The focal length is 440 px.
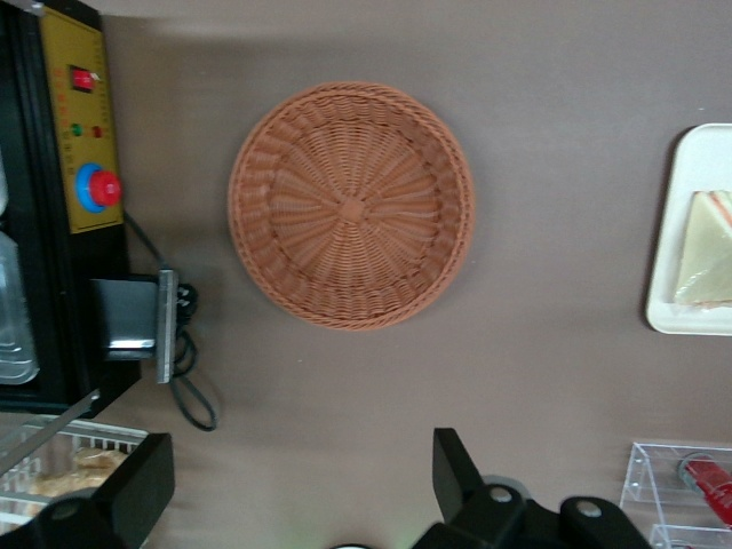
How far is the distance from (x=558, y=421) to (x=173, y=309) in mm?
557

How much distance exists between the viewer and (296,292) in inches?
22.83

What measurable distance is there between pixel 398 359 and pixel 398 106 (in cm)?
33.7

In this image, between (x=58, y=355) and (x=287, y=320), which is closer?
(x=58, y=355)

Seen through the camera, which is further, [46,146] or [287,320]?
[287,320]

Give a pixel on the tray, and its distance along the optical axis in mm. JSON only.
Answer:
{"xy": [675, 206], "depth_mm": 552}

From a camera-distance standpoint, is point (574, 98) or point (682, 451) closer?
point (574, 98)

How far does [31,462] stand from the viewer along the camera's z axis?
28.07 inches

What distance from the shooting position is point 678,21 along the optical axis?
502 millimetres

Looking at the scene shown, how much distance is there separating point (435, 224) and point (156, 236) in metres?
0.380

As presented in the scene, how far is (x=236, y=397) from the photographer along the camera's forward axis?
0.668 meters

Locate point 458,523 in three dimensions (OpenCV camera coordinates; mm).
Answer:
(18, 50, 91)

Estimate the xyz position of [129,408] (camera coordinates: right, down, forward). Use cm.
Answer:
(-37.2, 20.0, 68.6)

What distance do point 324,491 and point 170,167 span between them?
0.533 metres

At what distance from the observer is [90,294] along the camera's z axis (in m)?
0.535

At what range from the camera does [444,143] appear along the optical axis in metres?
0.498

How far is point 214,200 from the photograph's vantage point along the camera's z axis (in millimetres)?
590

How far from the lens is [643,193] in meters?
0.553
